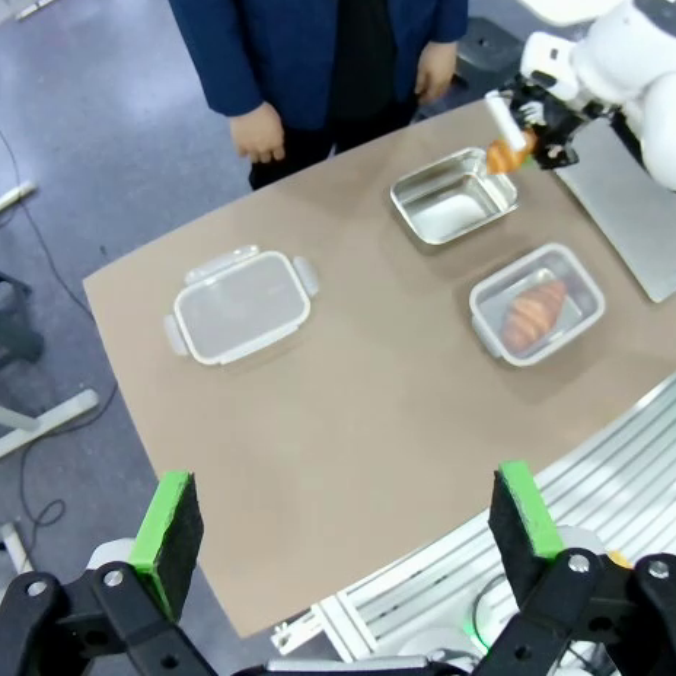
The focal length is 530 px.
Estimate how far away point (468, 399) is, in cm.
73.0
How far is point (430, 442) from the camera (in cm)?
71.0
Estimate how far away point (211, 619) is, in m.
1.423
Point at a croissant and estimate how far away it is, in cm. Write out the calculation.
Position in the image: (532, 312)
Edge pixels: (517, 296), (550, 329)
Apparent size = √((550 - 517)² + (329 - 296)²) = 47 px
Real size ≈ 6.8 cm
Depth = focal length · real size / apparent size = 530 · 6.8 / 47 = 76.7 cm
